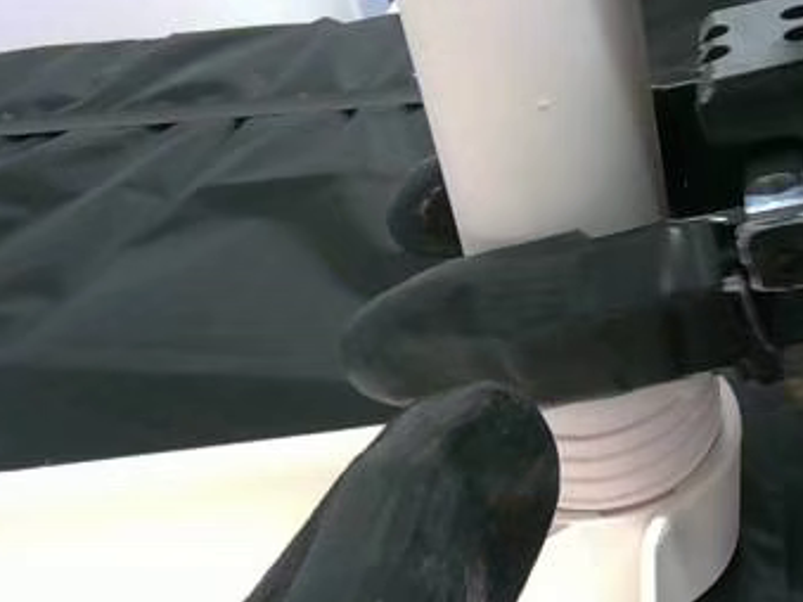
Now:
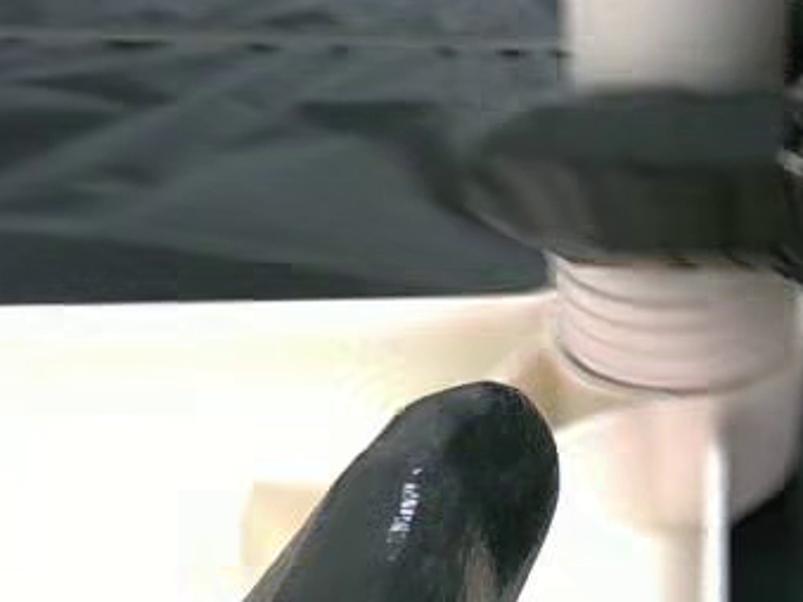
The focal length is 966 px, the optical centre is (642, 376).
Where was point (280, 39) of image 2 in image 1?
[178, 116]
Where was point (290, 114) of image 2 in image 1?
[194, 202]
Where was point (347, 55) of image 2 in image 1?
[246, 127]
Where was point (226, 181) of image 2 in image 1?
[136, 285]
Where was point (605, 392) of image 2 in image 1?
hidden
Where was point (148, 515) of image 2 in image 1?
out of view
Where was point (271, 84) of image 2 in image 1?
[173, 169]
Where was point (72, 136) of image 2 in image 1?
out of view
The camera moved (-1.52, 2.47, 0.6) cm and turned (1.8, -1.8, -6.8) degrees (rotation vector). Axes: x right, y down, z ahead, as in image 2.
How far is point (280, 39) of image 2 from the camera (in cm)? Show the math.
Same point in image 1: (178, 116)
Lens distortion: small
Without the rotation = (178, 116) rotated by (-1.8, 1.8, 6.8) degrees = (250, 102)
Disparity in y = 102 - 39 = 63 px
Pixels from centre = 102 - 376 = -274 px
Depth = (focal length * move down - pixels from centre * move ahead) / disparity = (966 * 2.47 - (-274) * 0.6) / 63 = (2386.02 - (-164.4)) / 63 = 2550.42 / 63 = 40.5 cm
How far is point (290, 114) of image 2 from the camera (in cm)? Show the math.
Same point in image 1: (194, 202)
Lens distortion: small
Without the rotation = (194, 202) rotated by (-1.8, 1.8, 6.8) degrees = (254, 186)
Disparity in y = 186 - 114 = 72 px
Pixels from centre = 186 - 376 = -190 px
Depth = (focal length * move down - pixels from centre * move ahead) / disparity = (966 * 2.47 - (-190) * 0.6) / 72 = (2386.02 - (-114)) / 72 = 2500.02 / 72 = 34.7 cm
